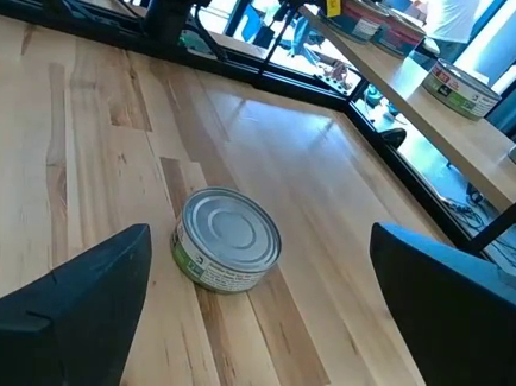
How wide does the hand have to open to take the silver-topped tin? No need to be exact. 3 inches
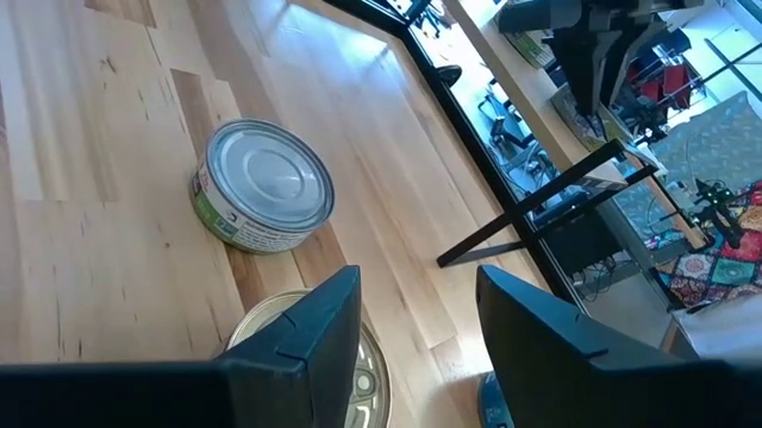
How wide does the hand have to open to take the silver-topped can seen at [264, 184]? No need to be exact. 3 inches
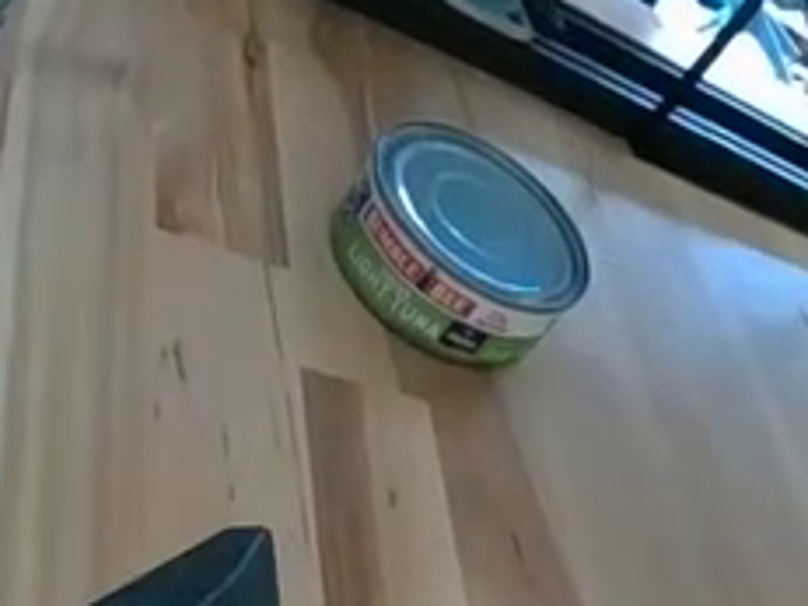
How wide does the hand have to open to take the tuna tin? No need to be exact. 3 inches
